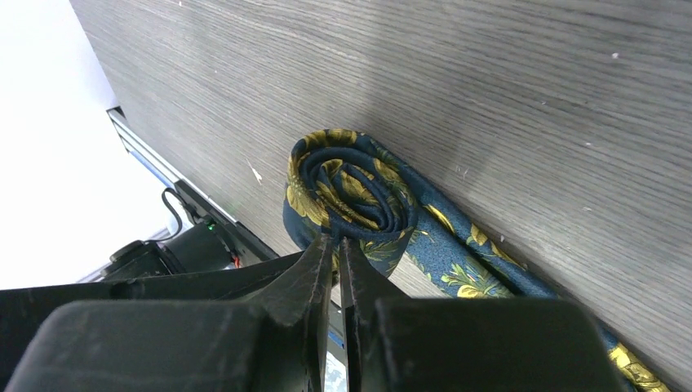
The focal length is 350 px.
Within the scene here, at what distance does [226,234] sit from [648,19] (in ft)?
1.265

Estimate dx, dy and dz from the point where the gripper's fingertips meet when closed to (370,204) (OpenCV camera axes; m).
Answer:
(0.015, -0.016, 0.003)

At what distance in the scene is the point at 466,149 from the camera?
0.448 feet

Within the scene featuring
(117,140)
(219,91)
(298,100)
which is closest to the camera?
(298,100)

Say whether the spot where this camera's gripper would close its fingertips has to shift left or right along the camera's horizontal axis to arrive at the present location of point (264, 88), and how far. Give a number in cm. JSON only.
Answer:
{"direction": "left", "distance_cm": 4.3}

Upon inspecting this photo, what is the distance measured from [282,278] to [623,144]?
103 millimetres

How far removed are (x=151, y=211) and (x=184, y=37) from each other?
538 mm

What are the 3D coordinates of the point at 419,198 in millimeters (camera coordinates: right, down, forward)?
(35, -1, 159)

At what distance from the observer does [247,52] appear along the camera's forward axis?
0.203 m

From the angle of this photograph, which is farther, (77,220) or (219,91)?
(77,220)

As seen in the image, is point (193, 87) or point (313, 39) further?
point (193, 87)

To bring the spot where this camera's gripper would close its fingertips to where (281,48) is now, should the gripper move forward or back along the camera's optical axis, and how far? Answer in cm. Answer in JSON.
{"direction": "forward", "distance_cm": 3.1}

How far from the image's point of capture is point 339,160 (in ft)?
0.521

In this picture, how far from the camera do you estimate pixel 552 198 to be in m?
0.123

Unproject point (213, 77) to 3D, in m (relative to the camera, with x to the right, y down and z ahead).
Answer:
(-0.091, -0.087, 0.249)

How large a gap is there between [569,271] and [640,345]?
0.035 metres

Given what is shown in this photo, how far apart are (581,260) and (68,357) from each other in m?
0.147

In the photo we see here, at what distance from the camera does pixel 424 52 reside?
0.127m

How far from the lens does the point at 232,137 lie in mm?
280

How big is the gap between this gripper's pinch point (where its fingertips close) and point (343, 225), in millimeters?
13

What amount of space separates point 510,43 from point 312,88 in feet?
0.327

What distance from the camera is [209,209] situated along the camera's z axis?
420 mm

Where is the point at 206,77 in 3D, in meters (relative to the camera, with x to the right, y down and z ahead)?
(-0.098, -0.089, 0.256)

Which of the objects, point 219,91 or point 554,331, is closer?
point 554,331

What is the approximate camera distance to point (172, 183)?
1.629 feet

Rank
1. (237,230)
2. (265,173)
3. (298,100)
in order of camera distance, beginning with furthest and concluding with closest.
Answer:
(237,230)
(265,173)
(298,100)

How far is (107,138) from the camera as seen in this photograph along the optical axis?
564 mm
